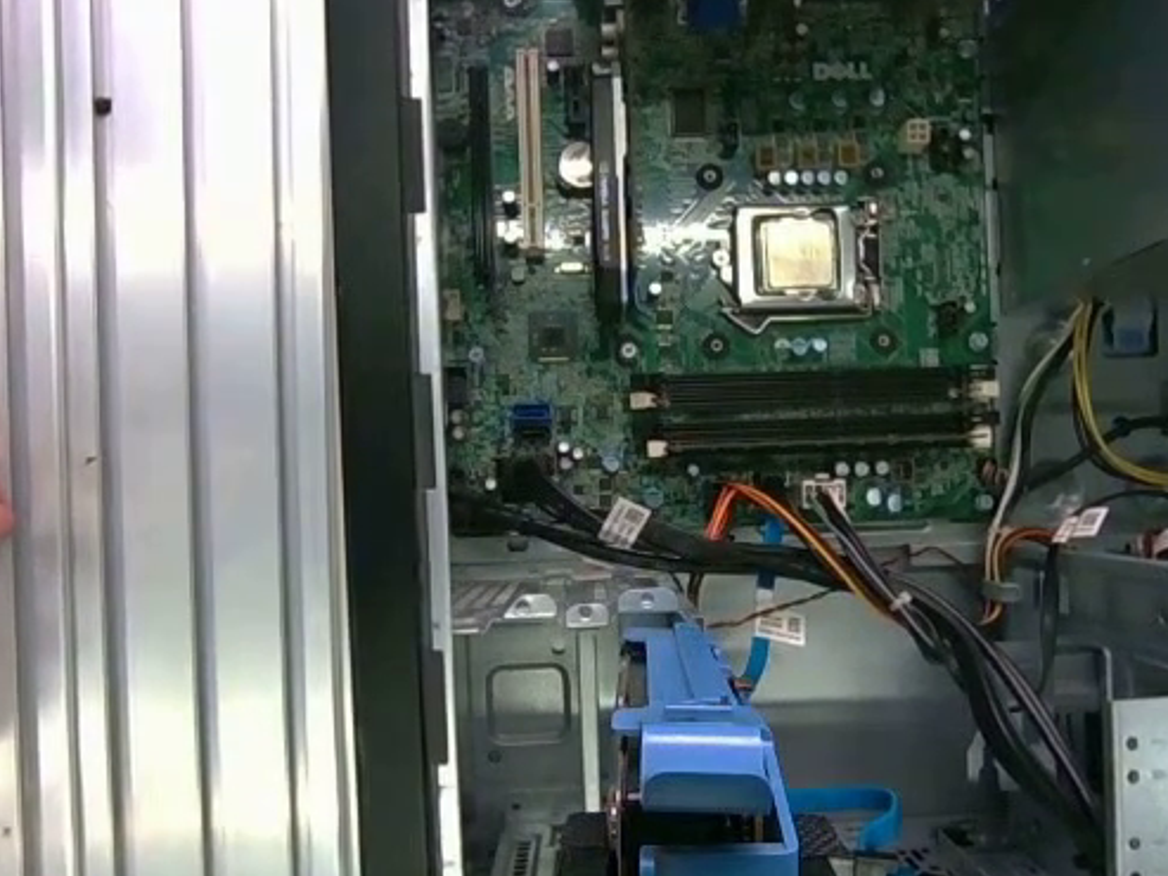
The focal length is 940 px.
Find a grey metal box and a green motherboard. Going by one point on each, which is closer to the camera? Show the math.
Grey metal box: at (1154, 107), depth ≈ 31.1 cm
Green motherboard: at (714, 271), depth ≈ 41.7 cm
Comparison: 31.1 < 41.7
Closer: grey metal box
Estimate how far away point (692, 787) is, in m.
0.123
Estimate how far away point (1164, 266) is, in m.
0.349
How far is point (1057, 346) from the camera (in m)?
0.416
